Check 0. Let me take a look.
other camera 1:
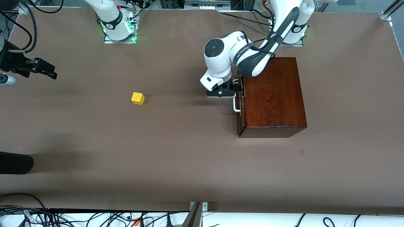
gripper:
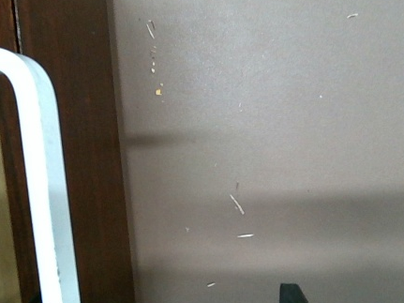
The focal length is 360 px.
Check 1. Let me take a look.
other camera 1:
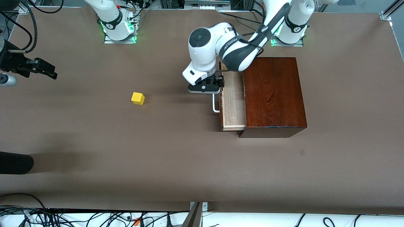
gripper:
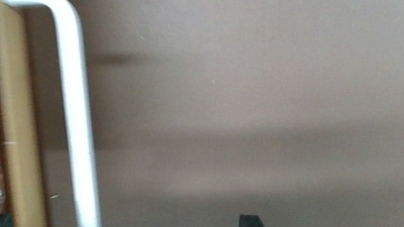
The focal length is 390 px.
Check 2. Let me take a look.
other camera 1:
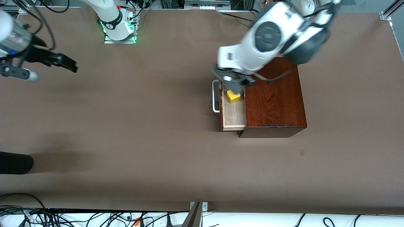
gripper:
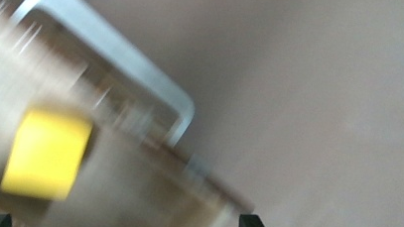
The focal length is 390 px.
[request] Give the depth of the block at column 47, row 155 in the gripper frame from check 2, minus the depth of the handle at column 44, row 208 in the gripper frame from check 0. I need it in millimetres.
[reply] 181 millimetres
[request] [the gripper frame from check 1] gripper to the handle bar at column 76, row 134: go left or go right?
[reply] left
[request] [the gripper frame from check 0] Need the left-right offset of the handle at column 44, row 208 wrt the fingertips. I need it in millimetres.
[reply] 41 millimetres left
